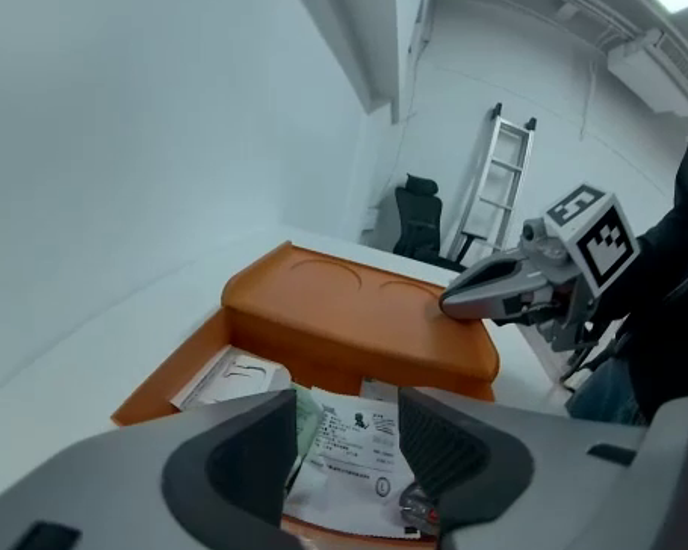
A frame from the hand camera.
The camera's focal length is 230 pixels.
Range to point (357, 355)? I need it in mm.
about 179 mm
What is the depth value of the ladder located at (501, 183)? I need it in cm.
about 182.5 cm
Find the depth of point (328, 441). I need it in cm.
about 14.7 cm
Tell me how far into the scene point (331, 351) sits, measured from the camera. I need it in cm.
about 18.1 cm
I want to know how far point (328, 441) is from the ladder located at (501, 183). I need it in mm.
about 2466 mm
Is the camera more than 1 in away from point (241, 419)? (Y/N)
Y
